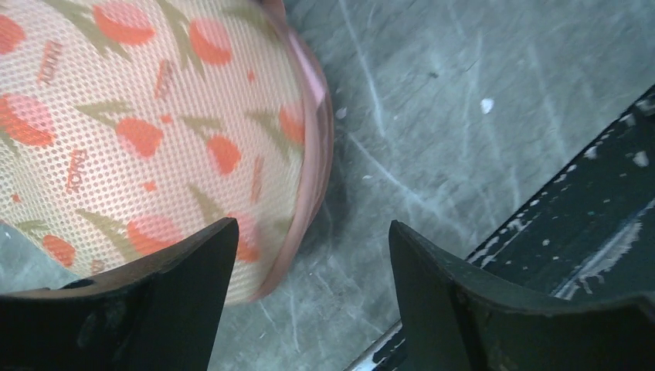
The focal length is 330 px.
Give me the difference in range between the spot at pixel (18, 22) and the spot at pixel (145, 310), the first being farther.
[1] 4.2 centimeters [2] 8.3 centimeters
[2]
Does the spot at pixel (361, 134) or the spot at pixel (199, 313) sit farther from the camera?
[1] the spot at pixel (199, 313) [2] the spot at pixel (361, 134)
[2]
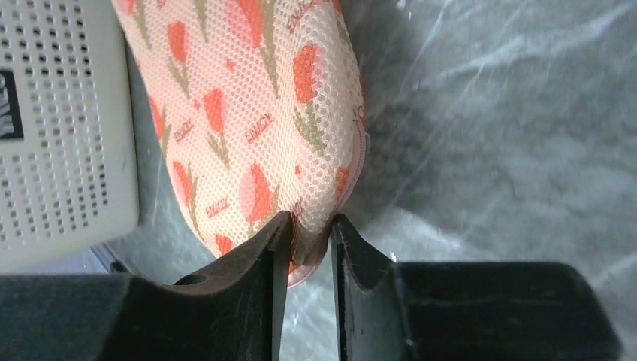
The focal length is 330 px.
Does the spot at pixel (85, 24) or the spot at pixel (485, 234) sit farther from the camera?
[1] the spot at pixel (485, 234) [2] the spot at pixel (85, 24)
[2]
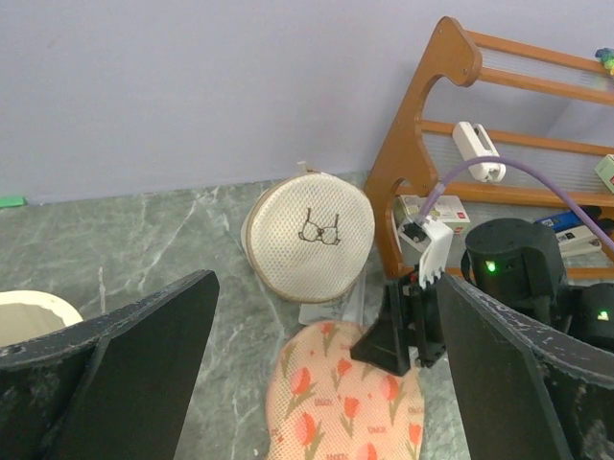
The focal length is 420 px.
Does the spot at pixel (149, 33) or the spot at pixel (245, 122) sit farther from the camera?
[1] the spot at pixel (149, 33) [2] the spot at pixel (245, 122)
[2]
